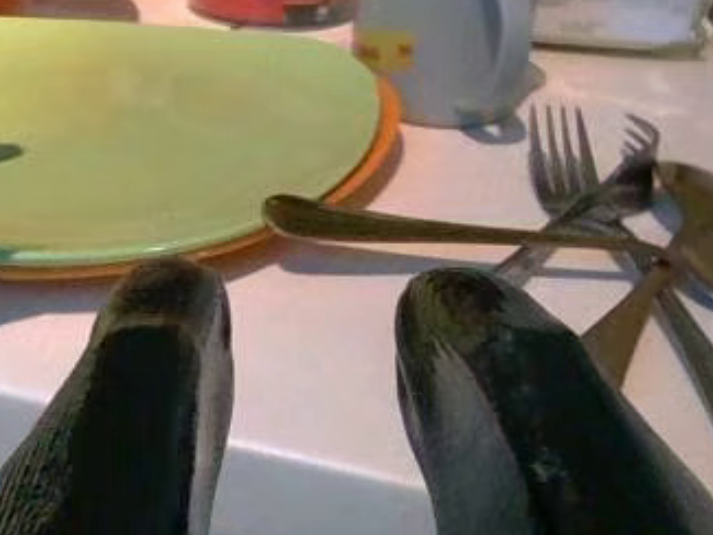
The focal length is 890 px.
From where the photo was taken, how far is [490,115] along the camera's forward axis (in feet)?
1.26

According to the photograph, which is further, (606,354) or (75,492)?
(606,354)

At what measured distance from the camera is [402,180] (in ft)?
1.09

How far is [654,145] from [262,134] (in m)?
0.15

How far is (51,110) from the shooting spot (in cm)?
32.8

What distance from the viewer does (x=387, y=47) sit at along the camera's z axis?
37.8cm

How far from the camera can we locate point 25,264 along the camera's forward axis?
23.3 cm

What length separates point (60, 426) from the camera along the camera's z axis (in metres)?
0.07

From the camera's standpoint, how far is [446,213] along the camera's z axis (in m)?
0.31

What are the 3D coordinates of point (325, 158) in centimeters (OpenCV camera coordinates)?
(-1.1, -3.8, 30.7)

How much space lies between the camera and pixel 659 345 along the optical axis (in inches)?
10.03

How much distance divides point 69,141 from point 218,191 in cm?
6.8

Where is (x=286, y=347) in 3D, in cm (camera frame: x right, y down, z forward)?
(-1.9, 2.1, 23.5)

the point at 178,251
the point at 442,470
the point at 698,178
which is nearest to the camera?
the point at 442,470

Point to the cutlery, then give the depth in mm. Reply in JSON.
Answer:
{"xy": [641, 237], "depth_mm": 309}

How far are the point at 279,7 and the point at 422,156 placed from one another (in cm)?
18.2

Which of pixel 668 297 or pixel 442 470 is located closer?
pixel 442 470

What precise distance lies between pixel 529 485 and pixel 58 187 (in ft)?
0.79
